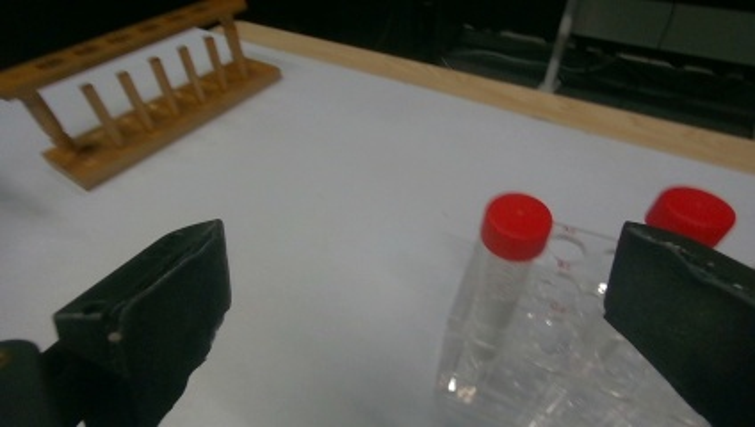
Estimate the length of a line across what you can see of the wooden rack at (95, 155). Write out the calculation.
Real size ≈ 20.3 cm
Opposite edges: (44, 131), (238, 34)
Apparent size = sqrt((238 - 44)^2 + (131 - 34)^2) = 217 px
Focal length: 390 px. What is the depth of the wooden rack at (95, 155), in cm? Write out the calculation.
Depth = focal length * real size / apparent size = 390 * 20.3 / 217 = 36.5 cm
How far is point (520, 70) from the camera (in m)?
1.789
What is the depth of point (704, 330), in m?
0.066
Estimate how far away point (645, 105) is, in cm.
153.4
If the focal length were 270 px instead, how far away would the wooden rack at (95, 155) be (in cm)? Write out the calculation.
Depth = focal length * real size / apparent size = 270 * 20.3 / 217 = 25.3 cm
